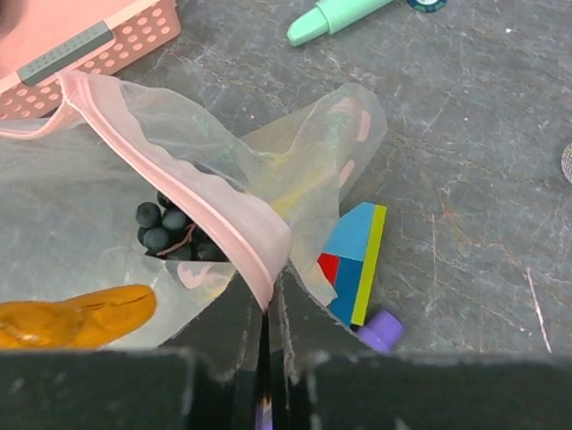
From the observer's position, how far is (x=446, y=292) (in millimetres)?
429

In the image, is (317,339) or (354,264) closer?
(317,339)

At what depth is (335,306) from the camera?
40.0 cm

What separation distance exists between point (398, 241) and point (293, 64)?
18.7 centimetres

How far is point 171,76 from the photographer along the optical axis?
1.549 ft

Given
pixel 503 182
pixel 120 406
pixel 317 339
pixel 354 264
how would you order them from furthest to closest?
pixel 503 182
pixel 354 264
pixel 317 339
pixel 120 406

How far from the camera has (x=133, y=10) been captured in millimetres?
394

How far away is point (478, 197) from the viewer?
0.44 meters

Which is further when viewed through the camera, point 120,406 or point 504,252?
point 504,252

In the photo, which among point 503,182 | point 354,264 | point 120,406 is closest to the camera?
point 120,406

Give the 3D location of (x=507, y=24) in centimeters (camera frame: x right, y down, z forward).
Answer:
(20.5, -17.6, 46.9)

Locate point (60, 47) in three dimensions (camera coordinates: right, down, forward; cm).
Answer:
(-17.6, -13.0, 38.8)

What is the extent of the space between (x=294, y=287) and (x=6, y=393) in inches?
3.26

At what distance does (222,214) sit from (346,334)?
46mm

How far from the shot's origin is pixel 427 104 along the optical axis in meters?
0.46

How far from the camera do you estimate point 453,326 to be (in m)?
0.42

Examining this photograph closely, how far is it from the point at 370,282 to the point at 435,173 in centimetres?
11.8

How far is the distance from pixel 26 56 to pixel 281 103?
250 mm

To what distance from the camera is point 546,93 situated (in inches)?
17.97

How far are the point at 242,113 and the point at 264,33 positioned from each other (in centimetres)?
8.2

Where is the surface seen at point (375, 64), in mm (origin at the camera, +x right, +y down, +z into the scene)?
(82, -138, 467)

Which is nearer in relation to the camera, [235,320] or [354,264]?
[235,320]

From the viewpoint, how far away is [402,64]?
46.6 cm
